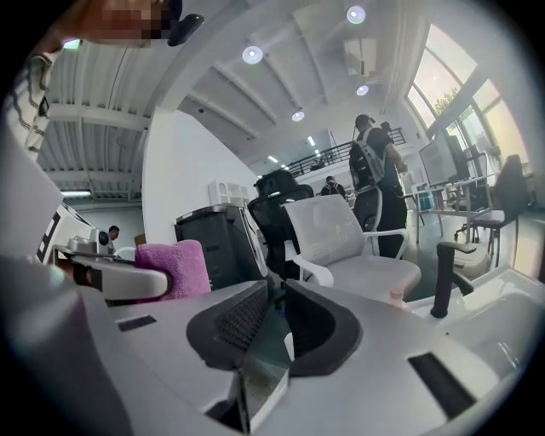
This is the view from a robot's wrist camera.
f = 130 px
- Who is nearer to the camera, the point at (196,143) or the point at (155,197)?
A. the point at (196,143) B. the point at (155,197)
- B
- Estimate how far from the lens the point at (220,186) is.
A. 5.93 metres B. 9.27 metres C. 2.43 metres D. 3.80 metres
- C
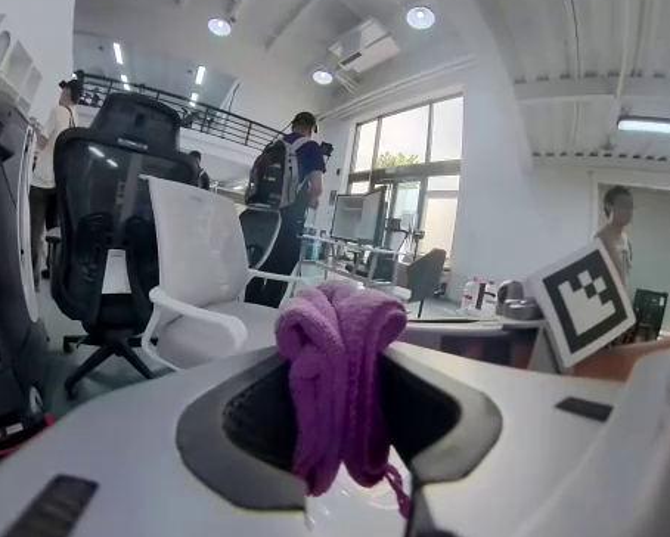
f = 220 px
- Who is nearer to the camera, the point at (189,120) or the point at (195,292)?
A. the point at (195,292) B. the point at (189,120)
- A
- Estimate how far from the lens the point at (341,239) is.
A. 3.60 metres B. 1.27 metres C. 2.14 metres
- C
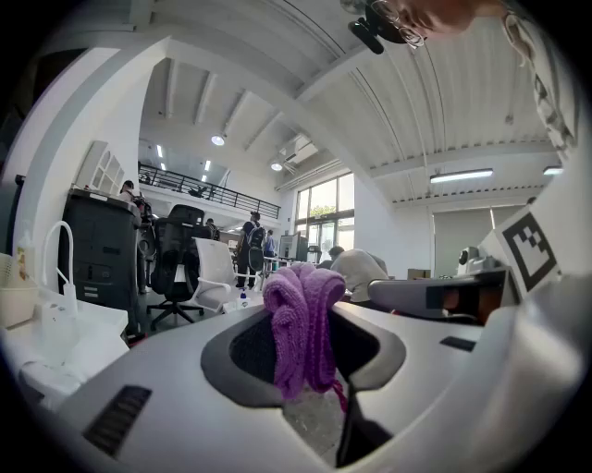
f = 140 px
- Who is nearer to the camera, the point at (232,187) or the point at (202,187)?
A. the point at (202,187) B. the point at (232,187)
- A
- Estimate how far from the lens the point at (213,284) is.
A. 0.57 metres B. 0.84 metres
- B
